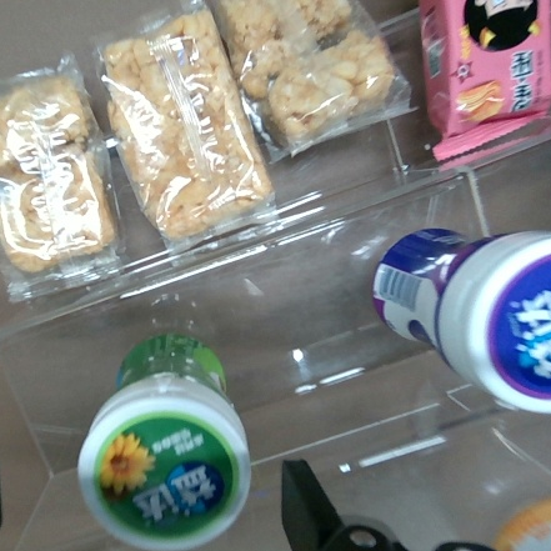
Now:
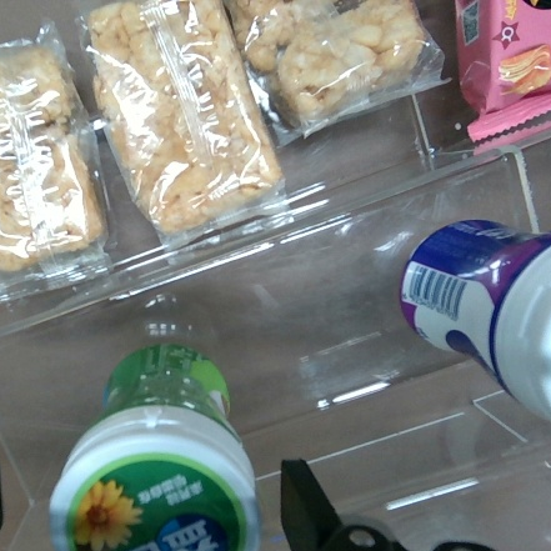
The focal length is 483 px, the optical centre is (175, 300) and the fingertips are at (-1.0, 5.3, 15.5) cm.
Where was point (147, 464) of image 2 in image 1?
[159, 421]
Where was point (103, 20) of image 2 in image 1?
[117, 54]
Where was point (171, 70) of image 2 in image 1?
[176, 97]
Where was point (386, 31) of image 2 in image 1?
[361, 67]
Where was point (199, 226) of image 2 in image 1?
[199, 233]
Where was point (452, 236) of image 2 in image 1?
[414, 242]
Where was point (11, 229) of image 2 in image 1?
[35, 234]
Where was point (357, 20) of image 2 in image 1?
[337, 56]
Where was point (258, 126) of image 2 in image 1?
[251, 146]
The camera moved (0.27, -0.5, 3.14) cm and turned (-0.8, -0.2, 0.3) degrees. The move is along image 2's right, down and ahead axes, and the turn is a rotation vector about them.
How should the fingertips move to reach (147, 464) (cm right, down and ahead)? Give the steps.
In image 1: (159, 421)
Lens distortion: small
Corrected for the turn = (159, 421) rotated by (0.8, 0.2, -0.3) degrees = (161, 414)
Shift in y = 414 - 464 = -50 px
Pixels from centre = 414 - 300 = 114 px
Depth = (focal length * move down - pixels from centre * move ahead) / shift = (483 * (-0.5) - 114 * 3.14) / (-50) = (-241.5 - 357.96) / (-50) = -599.46 / (-50) = 12.0 cm
Right of the camera = (x - centre x) * depth / focal length = (147 - 175) * 12.0 / 483 = -0.7 cm
Down from the camera = (y - centre y) * depth / focal length = (464 - 300) * 12.0 / 483 = 4.1 cm
From the fingertips = (right, down, depth) - fingertips = (-0.7, 4.1, 12.0) - (-1.0, 5.3, 15.5) = (0.3, -1.2, -3.5) cm
Between the fingers? maybe
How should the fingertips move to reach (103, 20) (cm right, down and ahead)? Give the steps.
In image 1: (117, 54)
Lens distortion: small
Corrected for the turn = (117, 54) rotated by (0.8, 0.2, -0.3) degrees = (117, 46)
Shift in y = 46 - 20 = 26 px
Pixels from centre = 46 - 300 = -254 px
Depth = (focal length * move down - pixels from centre * move ahead) / shift = (483 * (-0.5) - (-254) * 3.14) / 26 = (-241.5 - (-797.56)) / 26 = 556.06 / 26 = 21.4 cm
Right of the camera ≈ -3.2 cm
Down from the camera ≈ -12.6 cm
From the fingertips = (right, down, depth) - fingertips = (-3.2, -12.6, 21.4) - (-1.0, 5.3, 15.5) = (-2.2, -17.9, 5.9) cm
Between the fingers? no
